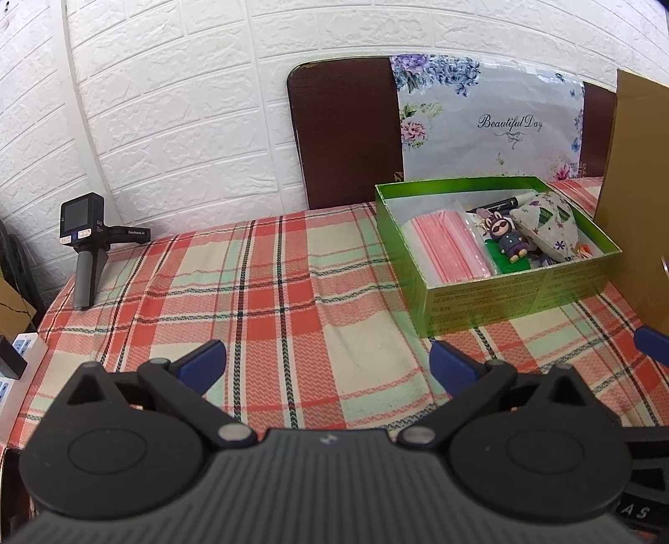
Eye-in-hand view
Looking at this photo, what's the depth of the black pen seen at <500, 205> in cm? Just the number.
41.4
the floral bag seen at <487, 126> or the grip seen at <86, 247> nearer to camera
grip
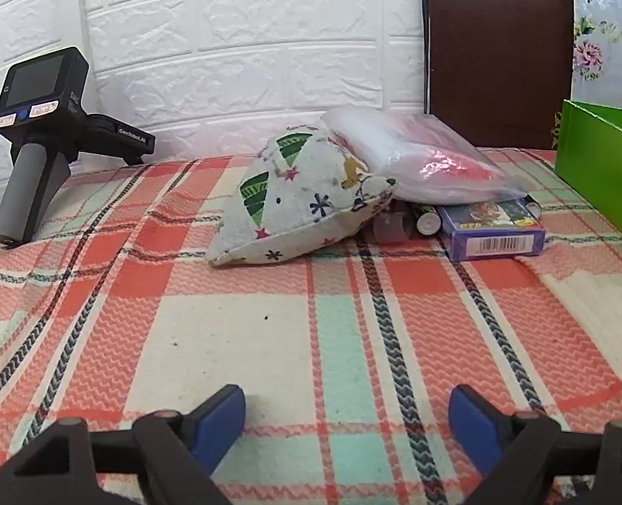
Looking at this photo, what's the depth of the blue card box seen at <491, 232> in cm? Just the number.
22.7
the patterned cloth pouch seen at <304, 203> or pixel <302, 331> nearer to camera
pixel <302, 331>
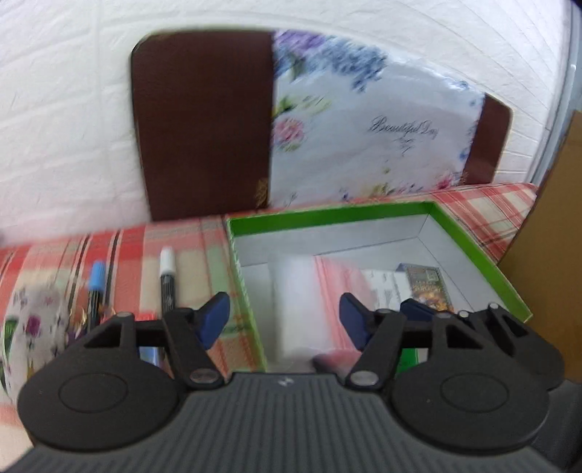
Looking at this photo, what's the depth of pixel <68, 240> in cm? Just the number.
29.4
pixel <407, 288> or the floral bag seen at <371, 135> nearer to camera
pixel <407, 288>
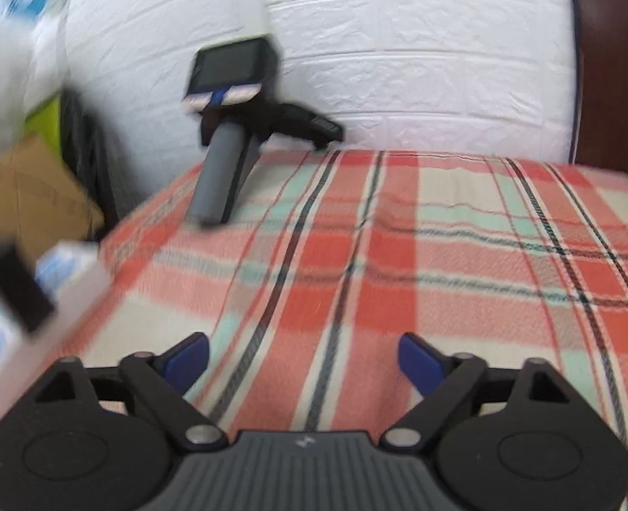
Looking at this photo, what's the depth of the screen seen at <227, 66> in cm? Just the number.
26.4
pixel <463, 7> or the cloth seen at <447, 261> nearer to camera
cloth seen at <447, 261>
